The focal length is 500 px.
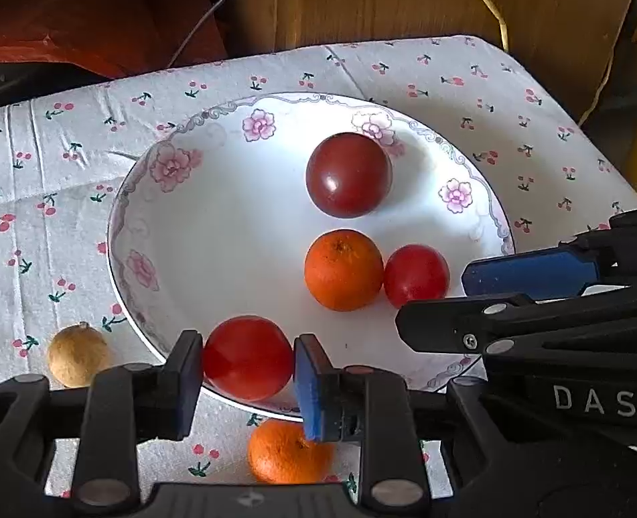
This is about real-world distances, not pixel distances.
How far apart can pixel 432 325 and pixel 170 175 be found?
5.82 inches

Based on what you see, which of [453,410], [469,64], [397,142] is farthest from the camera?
[469,64]

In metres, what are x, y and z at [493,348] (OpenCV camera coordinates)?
(0.041, 0.021, 0.111)

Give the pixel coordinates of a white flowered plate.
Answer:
(219,232)

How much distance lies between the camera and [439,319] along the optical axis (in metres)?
0.161

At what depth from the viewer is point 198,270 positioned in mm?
221

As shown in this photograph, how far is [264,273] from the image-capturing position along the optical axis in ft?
0.750

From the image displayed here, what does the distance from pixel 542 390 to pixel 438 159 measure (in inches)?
6.98

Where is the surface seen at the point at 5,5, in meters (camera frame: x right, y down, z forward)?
(-0.220, -0.182, 0.271)

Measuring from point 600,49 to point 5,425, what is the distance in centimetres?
63.5

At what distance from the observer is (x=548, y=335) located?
105 mm

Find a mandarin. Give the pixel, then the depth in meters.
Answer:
(343, 269), 0.203 meters

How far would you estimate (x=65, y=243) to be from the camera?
228mm

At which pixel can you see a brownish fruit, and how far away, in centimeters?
(78, 356), 17.5 centimeters

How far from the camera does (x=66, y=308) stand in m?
0.209

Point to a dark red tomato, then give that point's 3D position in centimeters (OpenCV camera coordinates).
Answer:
[348, 173], at (1.4, -3.9, 22.8)

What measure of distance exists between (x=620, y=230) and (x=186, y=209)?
0.192m

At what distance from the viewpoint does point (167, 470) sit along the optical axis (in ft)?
0.572

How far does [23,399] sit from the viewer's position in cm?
7.6

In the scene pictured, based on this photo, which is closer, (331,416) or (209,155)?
(331,416)

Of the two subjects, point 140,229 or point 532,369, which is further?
point 140,229
